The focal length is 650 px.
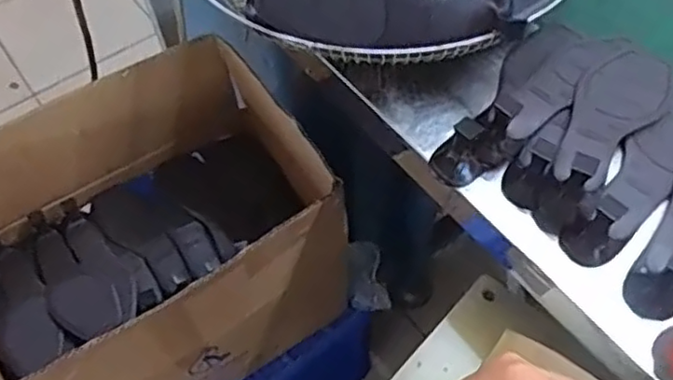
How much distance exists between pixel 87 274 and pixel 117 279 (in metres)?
0.044

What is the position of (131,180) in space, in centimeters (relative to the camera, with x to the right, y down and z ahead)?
(-29.8, -1.3, 94.9)

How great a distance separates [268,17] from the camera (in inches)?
22.92

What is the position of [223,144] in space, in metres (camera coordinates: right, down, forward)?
(-0.173, -0.069, 0.996)

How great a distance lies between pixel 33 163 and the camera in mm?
845

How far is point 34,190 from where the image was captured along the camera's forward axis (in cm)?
87.0

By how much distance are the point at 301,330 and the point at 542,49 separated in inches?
21.54

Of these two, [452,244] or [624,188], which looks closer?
[624,188]

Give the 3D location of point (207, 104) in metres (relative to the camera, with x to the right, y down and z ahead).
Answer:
(-0.186, -0.122, 0.943)

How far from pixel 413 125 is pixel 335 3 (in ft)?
0.435

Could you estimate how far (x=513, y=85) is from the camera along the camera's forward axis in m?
0.618

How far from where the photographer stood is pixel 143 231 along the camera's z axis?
998mm

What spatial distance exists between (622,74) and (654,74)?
0.105ft

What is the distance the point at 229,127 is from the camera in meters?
0.986

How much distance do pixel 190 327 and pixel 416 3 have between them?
0.431 metres

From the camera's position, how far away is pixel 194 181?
100.3cm

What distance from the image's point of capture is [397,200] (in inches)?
42.41

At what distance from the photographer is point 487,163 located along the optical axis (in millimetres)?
580

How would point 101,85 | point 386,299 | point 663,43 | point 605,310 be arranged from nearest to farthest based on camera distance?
point 605,310 < point 663,43 < point 101,85 < point 386,299

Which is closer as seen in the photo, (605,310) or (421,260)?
(605,310)

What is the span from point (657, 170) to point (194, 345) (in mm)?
536

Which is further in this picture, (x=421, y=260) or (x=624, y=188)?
(x=421, y=260)

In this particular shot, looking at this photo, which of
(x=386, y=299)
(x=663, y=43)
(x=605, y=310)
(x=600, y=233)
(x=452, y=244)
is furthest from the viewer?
(x=452, y=244)
